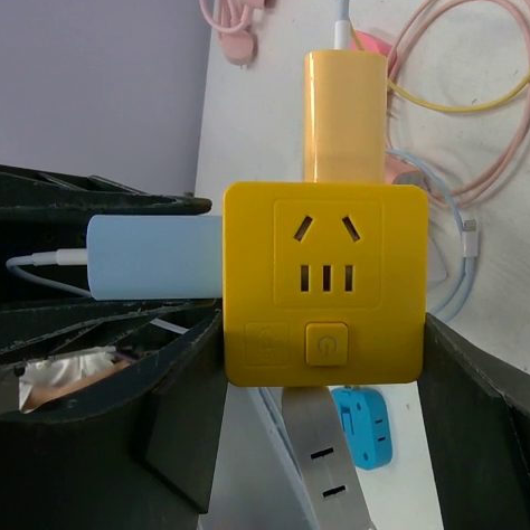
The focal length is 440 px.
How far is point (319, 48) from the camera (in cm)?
37.9
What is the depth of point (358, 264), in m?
0.12
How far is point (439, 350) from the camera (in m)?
0.12
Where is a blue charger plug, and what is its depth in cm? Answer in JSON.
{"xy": [360, 406], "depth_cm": 32.0}
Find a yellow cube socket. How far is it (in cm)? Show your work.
Position in the image: (325, 258)
Edge pixels: (224, 284), (425, 284)
Apparent size = 425 − 224 = 201 px
True size ≈ 5.7 cm
Depth = focal length × true size ÷ apparent size = 440 × 5.7 ÷ 201 = 12.5 cm
